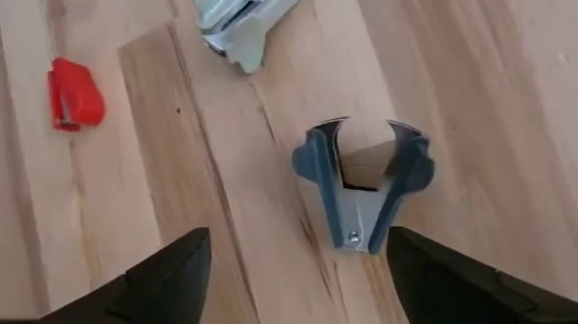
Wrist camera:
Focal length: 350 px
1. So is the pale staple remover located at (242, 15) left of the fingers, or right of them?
left
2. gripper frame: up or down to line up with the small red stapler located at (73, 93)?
up
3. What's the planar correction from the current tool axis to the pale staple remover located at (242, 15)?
left 2.4 centimetres; up 6.9 centimetres
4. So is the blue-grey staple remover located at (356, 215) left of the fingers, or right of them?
right
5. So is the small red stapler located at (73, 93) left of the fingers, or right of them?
left
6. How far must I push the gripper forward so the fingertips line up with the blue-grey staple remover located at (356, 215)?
3.7 centimetres
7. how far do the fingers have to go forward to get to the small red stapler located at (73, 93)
10.6 centimetres
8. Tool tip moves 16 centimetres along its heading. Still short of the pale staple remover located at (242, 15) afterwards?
no
